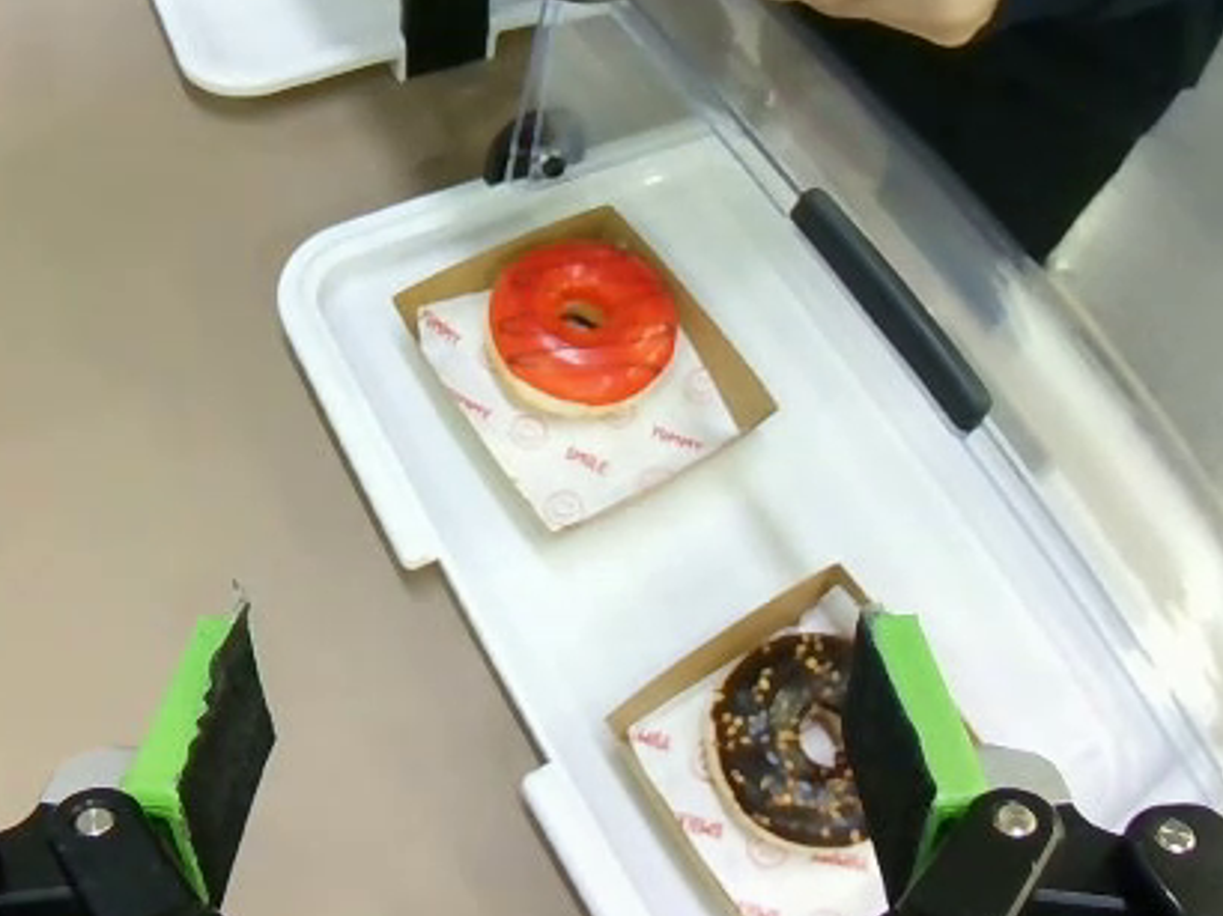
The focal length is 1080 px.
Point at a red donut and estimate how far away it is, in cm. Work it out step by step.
Location: (580, 308)
Edges: (490, 326), (678, 326)
Span in pixels = 678 − 490 = 188 px
Physical span ≈ 8.9 cm
Depth = focal length × physical span ÷ span in pixels = 1080 × 8.9 ÷ 188 = 51.1 cm
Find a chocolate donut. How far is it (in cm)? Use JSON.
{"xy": [786, 687], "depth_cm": 41.5}
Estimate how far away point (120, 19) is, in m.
0.643
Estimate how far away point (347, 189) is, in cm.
58.2
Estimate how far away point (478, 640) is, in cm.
45.0
